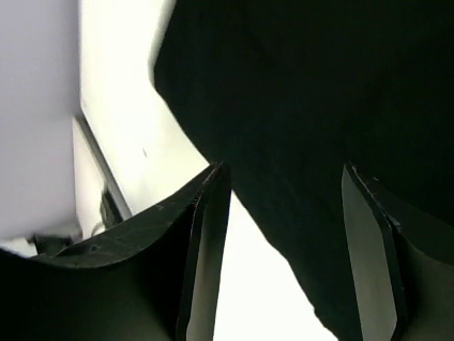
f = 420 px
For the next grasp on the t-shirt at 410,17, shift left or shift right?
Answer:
Right.
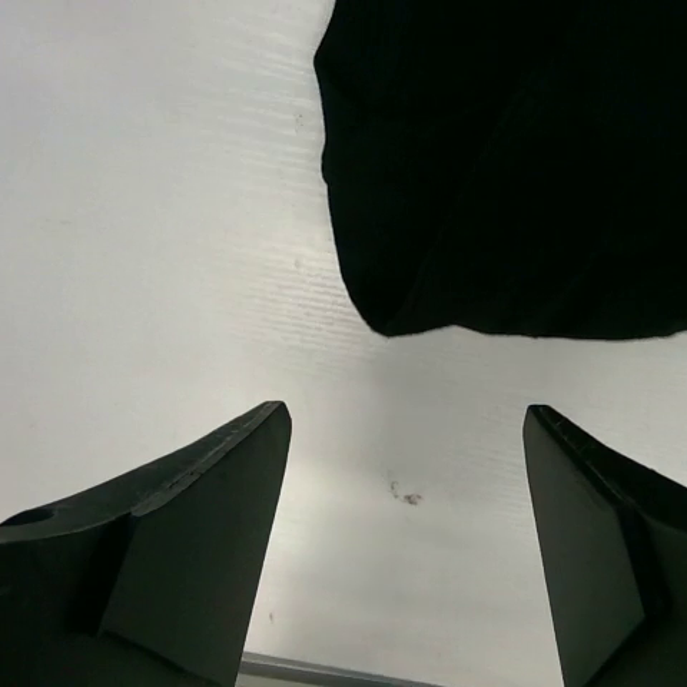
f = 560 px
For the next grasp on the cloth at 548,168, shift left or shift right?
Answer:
Right.
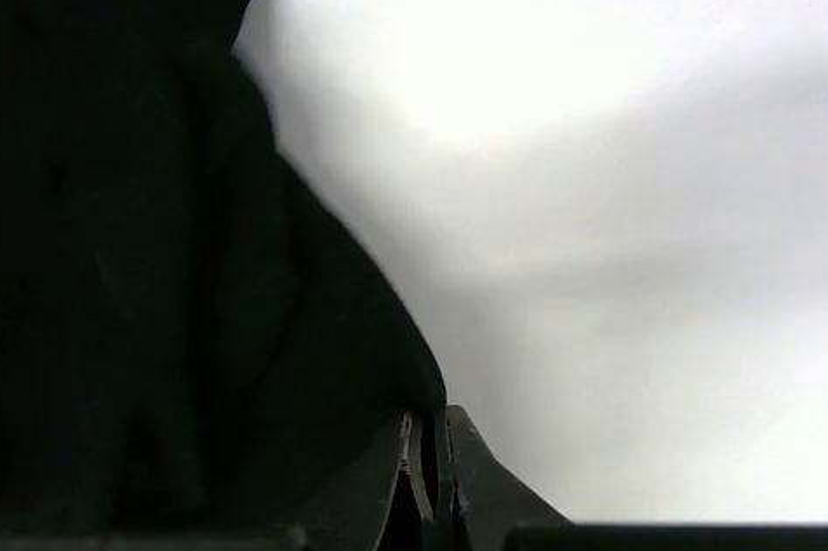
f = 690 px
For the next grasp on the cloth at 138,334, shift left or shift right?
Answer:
Left.
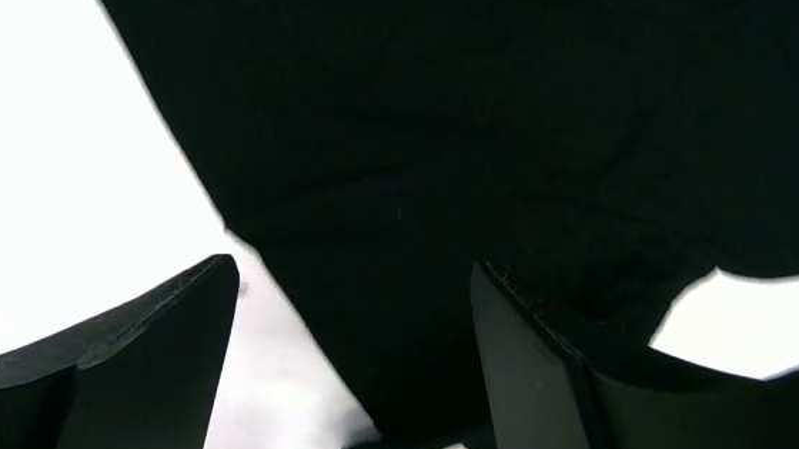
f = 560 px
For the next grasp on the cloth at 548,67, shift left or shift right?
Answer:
Right.
